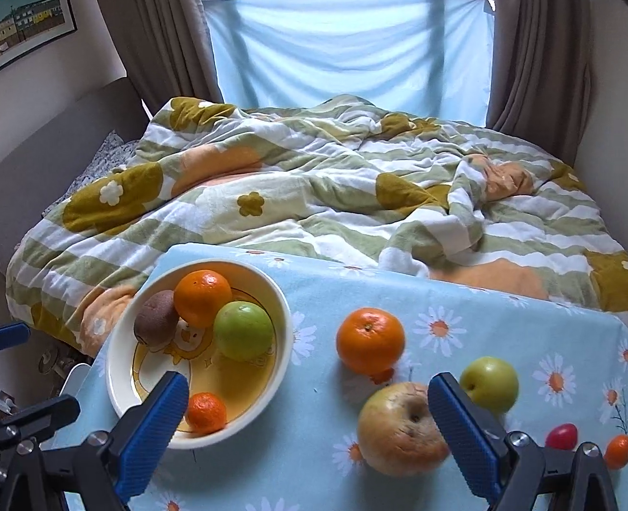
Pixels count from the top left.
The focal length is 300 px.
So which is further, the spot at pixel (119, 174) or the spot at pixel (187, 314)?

spot at pixel (119, 174)

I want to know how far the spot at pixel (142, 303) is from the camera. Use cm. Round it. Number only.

29

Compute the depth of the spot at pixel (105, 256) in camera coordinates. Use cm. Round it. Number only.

63

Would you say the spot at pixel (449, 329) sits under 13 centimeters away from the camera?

No

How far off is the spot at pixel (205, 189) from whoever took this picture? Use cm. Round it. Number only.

73

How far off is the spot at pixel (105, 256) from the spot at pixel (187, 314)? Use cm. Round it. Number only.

56

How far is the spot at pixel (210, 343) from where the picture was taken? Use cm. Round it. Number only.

27

